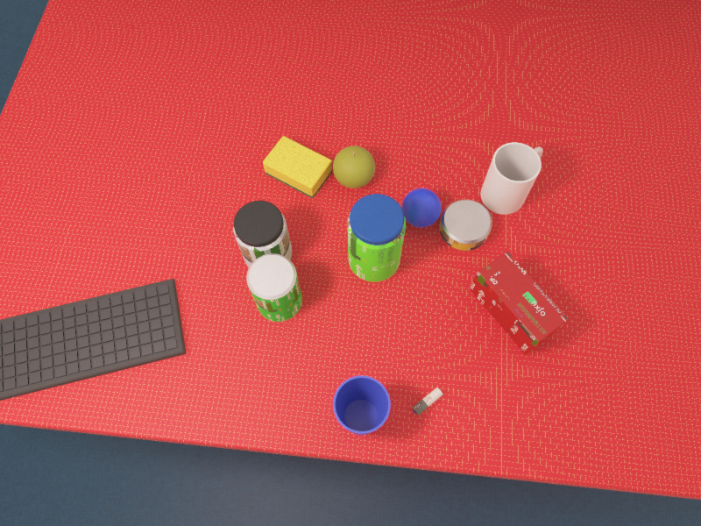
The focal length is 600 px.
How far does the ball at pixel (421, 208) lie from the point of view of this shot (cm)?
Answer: 98.1 centimetres
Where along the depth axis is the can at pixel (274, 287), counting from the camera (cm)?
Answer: 87.4 centimetres
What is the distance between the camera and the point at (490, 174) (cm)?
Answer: 99.0 centimetres
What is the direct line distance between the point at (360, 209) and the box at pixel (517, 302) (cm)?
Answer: 27.6 centimetres
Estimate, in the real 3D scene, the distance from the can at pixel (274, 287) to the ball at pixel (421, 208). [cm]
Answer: 28.1 centimetres
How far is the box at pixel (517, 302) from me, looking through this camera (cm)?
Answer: 90.1 centimetres
